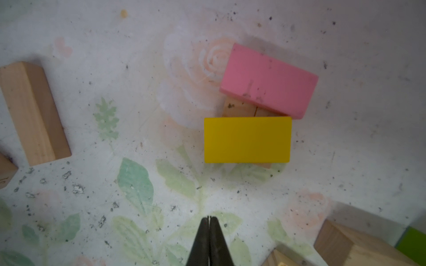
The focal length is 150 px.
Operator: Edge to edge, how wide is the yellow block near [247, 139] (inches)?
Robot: 1.2 in.
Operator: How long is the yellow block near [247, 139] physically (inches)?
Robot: 2.3 in.
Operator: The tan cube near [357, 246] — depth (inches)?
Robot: 4.4 in.
